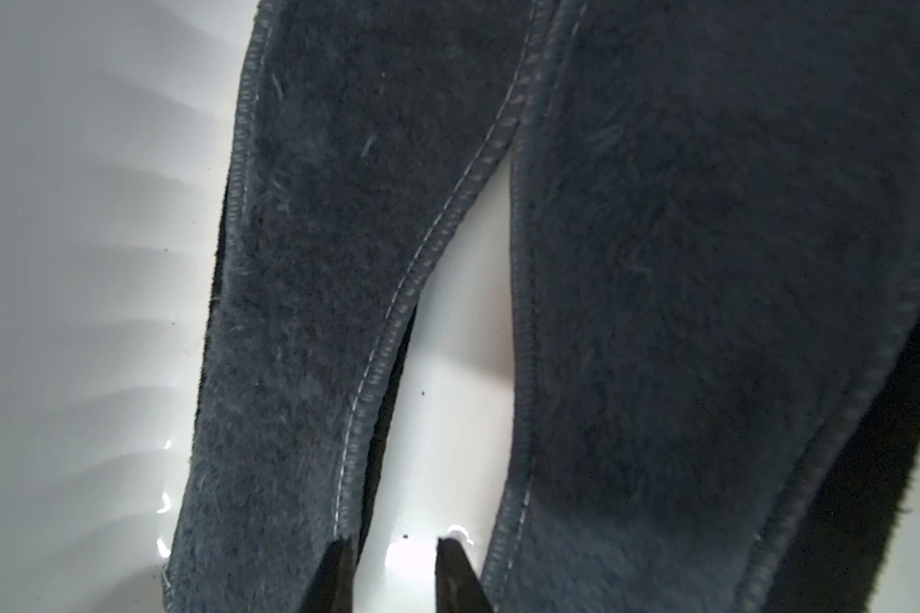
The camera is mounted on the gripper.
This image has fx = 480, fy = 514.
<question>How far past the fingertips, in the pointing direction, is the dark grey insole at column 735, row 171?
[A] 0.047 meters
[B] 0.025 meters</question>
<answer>[A] 0.047 meters</answer>
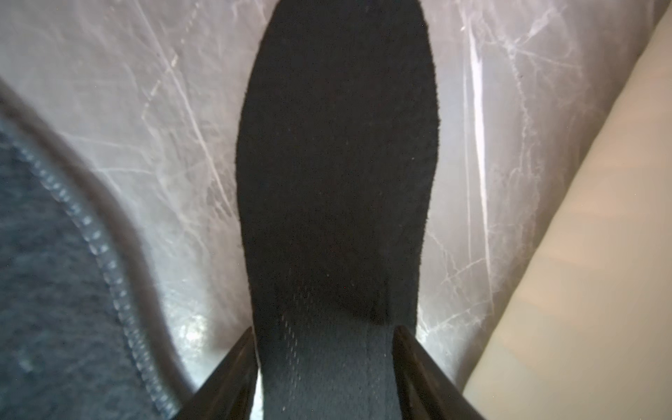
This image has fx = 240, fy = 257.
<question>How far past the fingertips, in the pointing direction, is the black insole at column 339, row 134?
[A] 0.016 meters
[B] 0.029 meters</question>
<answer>[B] 0.029 meters</answer>
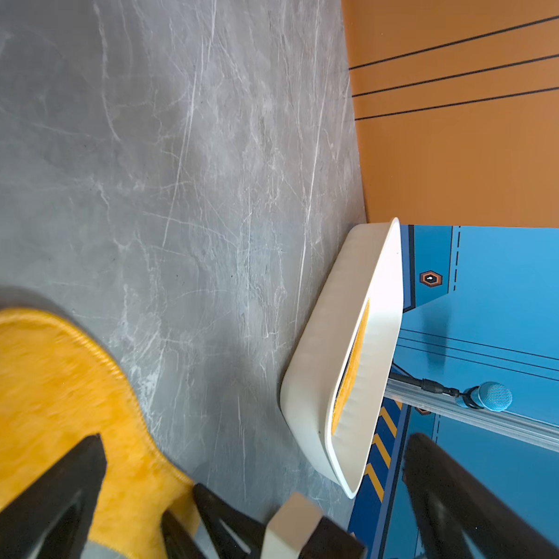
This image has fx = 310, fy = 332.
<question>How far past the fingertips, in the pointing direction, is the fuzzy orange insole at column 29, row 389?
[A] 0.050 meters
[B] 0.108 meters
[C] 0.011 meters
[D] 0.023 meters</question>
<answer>[A] 0.050 meters</answer>
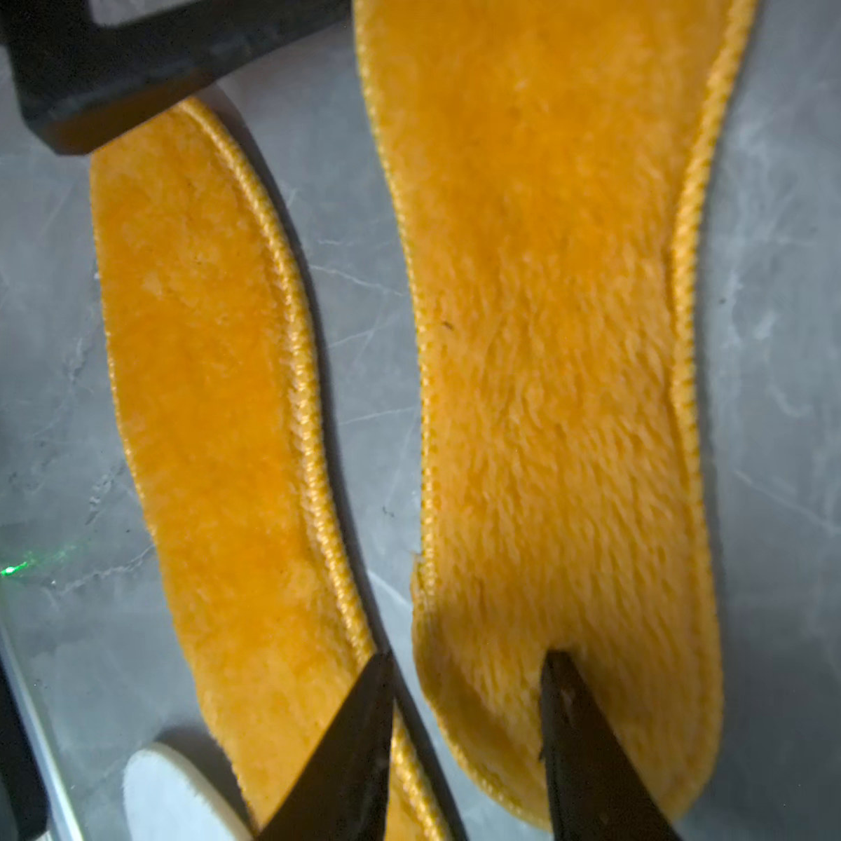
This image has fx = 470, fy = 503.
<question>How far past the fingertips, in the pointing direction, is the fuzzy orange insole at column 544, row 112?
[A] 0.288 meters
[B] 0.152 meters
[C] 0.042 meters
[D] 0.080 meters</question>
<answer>[C] 0.042 meters</answer>
